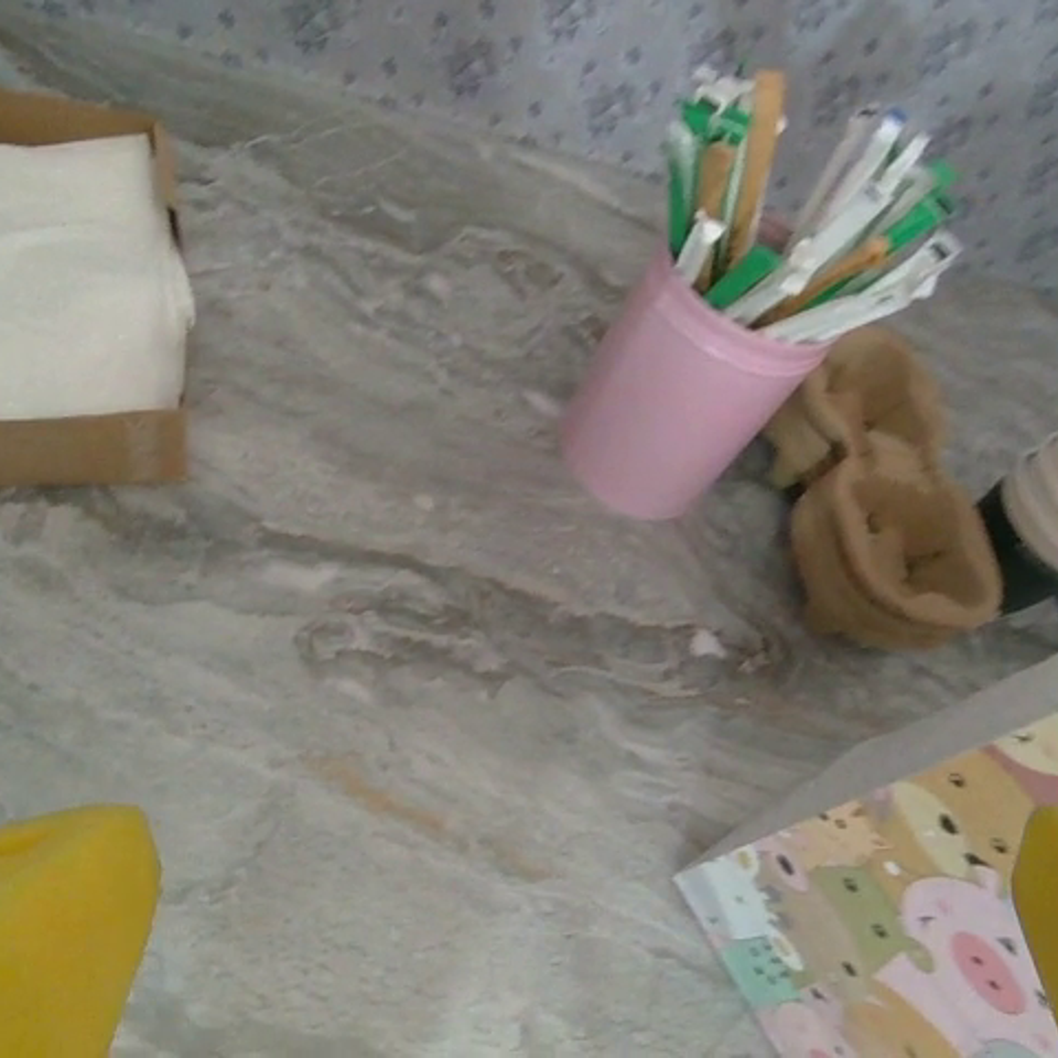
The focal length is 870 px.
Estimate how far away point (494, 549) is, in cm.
48.0
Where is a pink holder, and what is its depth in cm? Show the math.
Pixel: (682, 386)
Edges: (598, 350), (747, 442)
Size in the image = sqrt((747 - 598)^2 + (442 - 350)^2) = 175 px
Physical size: about 9.6 cm
Distance = focal length * physical size / size in the image = 870 * 9.6 / 175 = 47.7 cm
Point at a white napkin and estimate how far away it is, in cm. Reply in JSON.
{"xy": [20, 274], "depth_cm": 41.9}
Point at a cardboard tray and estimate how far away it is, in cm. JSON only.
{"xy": [137, 446], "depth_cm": 40.1}
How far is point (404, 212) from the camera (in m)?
0.59
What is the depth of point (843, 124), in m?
0.72
